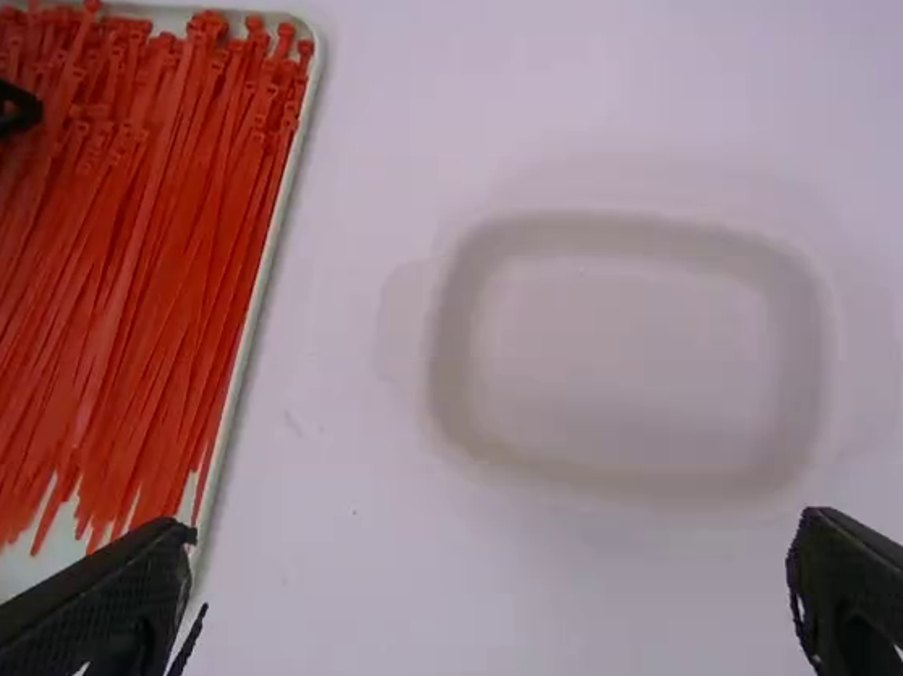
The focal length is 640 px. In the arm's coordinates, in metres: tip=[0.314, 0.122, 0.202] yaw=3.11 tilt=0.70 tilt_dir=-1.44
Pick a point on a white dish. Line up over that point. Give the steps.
White dish: at (625, 348)
Going straight down, the gripper lands at: (557, 494)
Error right in the picture ≈ 0.038 m
Error up in the picture ≈ 0.073 m
Picture right, in the arm's axes = (cos(yaw), sin(yaw)) = (cos(3.11), sin(3.11)) = (-1.000, 0.032)
Picture up, in the arm's axes = (-sin(yaw), cos(yaw)) = (-0.032, -1.000)
Move = error right · picture right + error up · picture up = 0.038 · (-1.000, 0.032) + 0.073 · (-0.032, -1.000) = (-0.040, -0.072) m
Goal = tip + move = (0.314, 0.122) + (-0.040, -0.072) = (0.274, 0.050) m
Length of the move = √((-0.040)² + (-0.072)²) = 0.082 m
Lined up before the move (within 0.02 m)? 0.082 ≥ 0.02, so no
